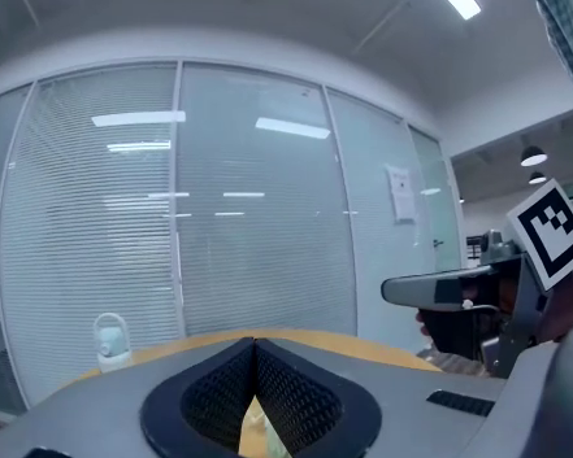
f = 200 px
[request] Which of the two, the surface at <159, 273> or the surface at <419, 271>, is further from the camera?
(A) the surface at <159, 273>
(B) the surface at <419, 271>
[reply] (B) the surface at <419, 271>
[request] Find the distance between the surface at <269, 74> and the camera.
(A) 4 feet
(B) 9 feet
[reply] (A) 4 feet
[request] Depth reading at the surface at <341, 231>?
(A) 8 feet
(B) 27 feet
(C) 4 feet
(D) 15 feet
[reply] (C) 4 feet
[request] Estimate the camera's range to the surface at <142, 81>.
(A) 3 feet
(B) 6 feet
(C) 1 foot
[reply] (A) 3 feet
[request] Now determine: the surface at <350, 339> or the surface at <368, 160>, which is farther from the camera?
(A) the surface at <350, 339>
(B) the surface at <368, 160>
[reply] (B) the surface at <368, 160>
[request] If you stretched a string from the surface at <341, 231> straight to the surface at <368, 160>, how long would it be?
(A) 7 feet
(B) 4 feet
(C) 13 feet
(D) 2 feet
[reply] (D) 2 feet
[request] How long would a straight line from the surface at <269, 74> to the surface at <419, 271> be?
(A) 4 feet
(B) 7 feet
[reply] (B) 7 feet
